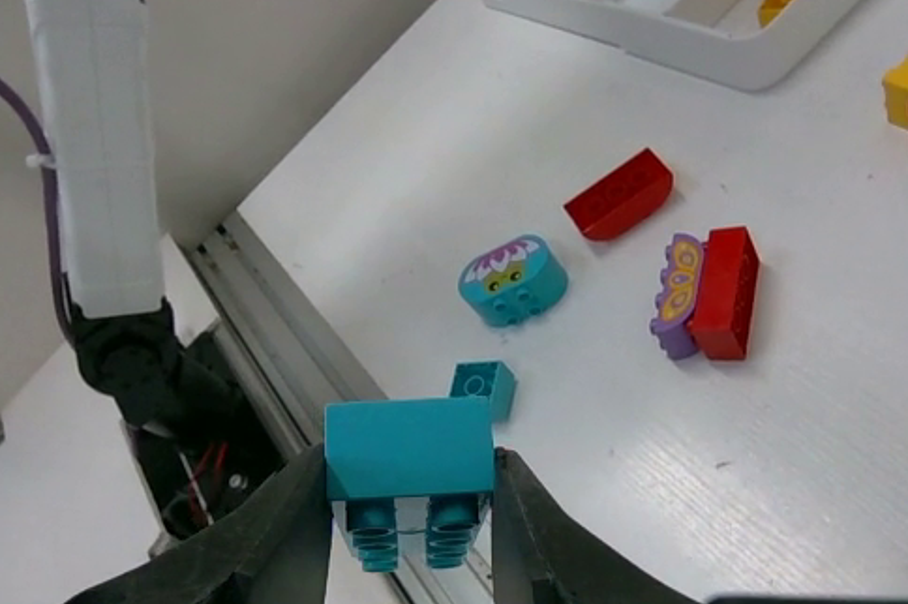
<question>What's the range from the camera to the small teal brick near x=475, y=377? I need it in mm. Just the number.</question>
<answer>442</answer>
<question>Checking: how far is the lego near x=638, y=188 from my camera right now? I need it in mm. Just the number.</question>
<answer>445</answer>
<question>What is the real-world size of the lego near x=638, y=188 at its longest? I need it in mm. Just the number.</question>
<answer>62</answer>
